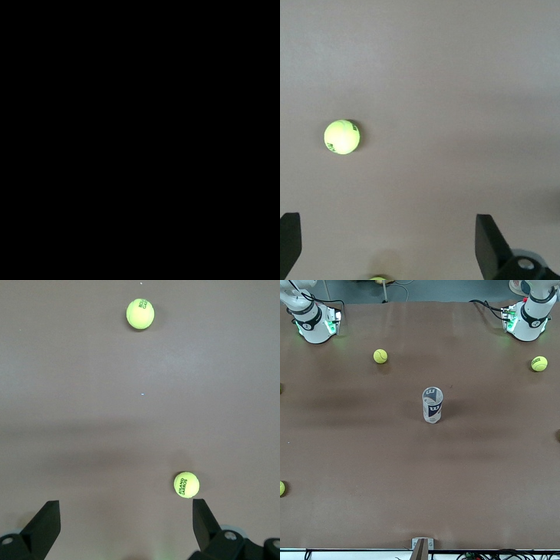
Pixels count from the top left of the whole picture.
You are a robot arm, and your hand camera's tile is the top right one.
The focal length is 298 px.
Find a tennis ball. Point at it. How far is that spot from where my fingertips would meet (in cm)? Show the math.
Where the fingertips would meet: pixel (388, 231), depth ≈ 16.4 cm
Tennis ball: pixel (341, 137), depth ≈ 57.0 cm
Forward = object depth - fingertip depth = 57.0 - 16.4 = 40.6 cm
Right of the fingertips ≈ -11.4 cm
Down from the fingertips ≈ -2.8 cm
Total distance = √(forward² + right² + down²) = √(40.6² + (-11.4)² + (-2.8)²) = 42.3 cm
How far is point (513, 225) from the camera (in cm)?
63.4
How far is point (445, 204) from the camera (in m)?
0.635
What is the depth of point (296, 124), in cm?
62.5
